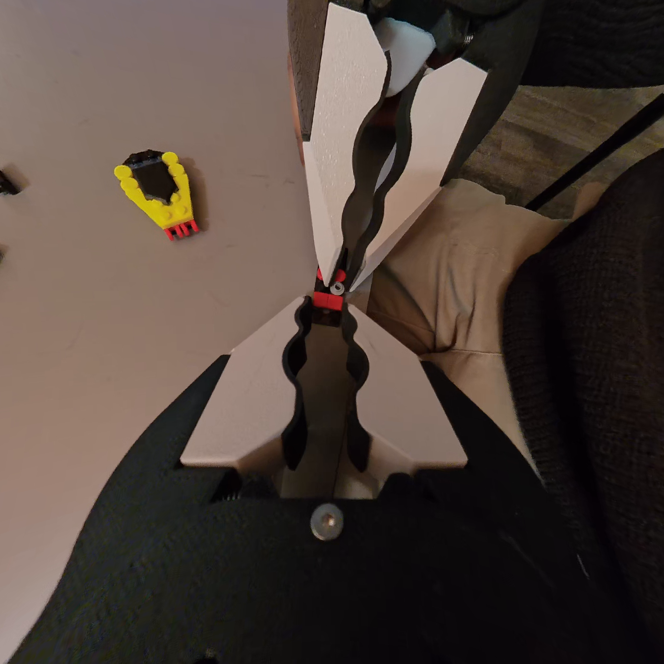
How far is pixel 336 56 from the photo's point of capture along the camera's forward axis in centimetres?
10.1

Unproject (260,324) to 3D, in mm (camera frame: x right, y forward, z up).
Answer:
(-37, 146, 4)

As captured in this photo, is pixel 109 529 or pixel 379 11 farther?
pixel 379 11

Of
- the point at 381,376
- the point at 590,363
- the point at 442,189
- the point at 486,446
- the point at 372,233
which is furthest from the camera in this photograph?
the point at 442,189

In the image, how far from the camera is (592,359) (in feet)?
0.500

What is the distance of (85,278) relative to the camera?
0.446ft

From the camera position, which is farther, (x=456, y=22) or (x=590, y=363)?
(x=590, y=363)

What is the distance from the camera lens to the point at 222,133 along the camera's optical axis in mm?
170

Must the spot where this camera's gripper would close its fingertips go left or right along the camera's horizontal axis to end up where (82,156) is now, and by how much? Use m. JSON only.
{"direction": "left", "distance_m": 0.135}

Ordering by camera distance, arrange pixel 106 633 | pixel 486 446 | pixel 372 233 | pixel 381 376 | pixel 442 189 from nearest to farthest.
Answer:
pixel 106 633 → pixel 486 446 → pixel 381 376 → pixel 372 233 → pixel 442 189

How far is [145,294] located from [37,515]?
99 millimetres

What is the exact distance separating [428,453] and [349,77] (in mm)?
130

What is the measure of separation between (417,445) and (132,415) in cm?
12.5

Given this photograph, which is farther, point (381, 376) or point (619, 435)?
point (619, 435)

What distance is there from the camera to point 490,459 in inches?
2.55

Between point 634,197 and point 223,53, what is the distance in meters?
0.279

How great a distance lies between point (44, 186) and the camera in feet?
0.468

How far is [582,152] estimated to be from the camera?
133.6cm

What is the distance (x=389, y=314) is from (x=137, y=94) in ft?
0.858

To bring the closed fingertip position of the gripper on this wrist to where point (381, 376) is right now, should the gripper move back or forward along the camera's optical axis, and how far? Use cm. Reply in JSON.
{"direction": "back", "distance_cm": 6.5}

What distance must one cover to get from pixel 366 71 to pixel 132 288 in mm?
139

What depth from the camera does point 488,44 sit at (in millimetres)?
104

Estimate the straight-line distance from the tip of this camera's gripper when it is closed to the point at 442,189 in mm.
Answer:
222

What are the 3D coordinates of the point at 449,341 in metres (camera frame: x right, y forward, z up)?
(0.114, 0.271, -0.010)

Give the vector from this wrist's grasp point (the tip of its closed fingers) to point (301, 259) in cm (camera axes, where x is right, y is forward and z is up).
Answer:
(-1.7, 0.7, 2.7)

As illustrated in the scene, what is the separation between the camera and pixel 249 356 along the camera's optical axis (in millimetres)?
96

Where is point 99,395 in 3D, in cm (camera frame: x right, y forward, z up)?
(-10.4, 12.5, -2.8)
